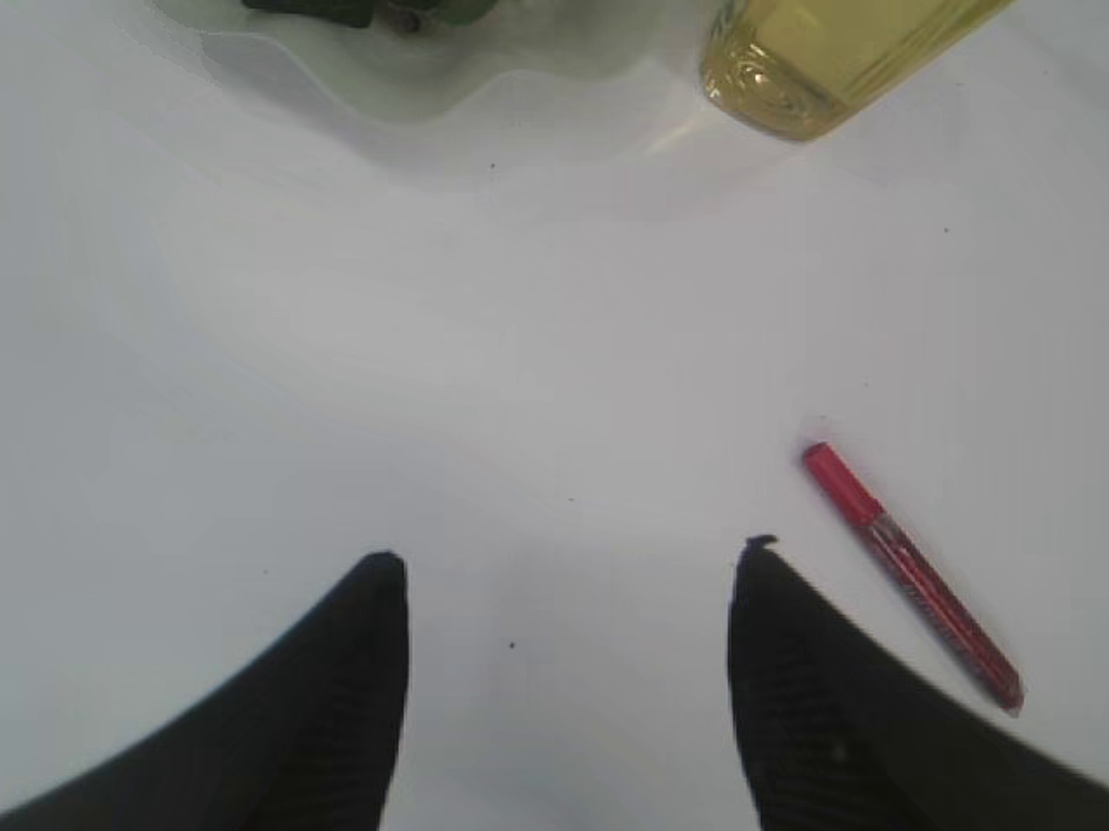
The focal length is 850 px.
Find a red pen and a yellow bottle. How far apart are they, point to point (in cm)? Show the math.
Red pen: pixel (860, 509), depth ~ 32.3 cm
Yellow bottle: pixel (791, 64), depth ~ 29.9 cm
Gap in the image plane ~ 16.2 cm
Depth gap = 32.3 - 29.9 = 2.4 cm
Total distance = sqrt(gap in the image plane**2 + depth gap**2) = sqrt(16.2**2 + 2.4**2) = 16.4 cm
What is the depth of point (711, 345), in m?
0.32
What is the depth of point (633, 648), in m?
0.31
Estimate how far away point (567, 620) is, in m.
0.31
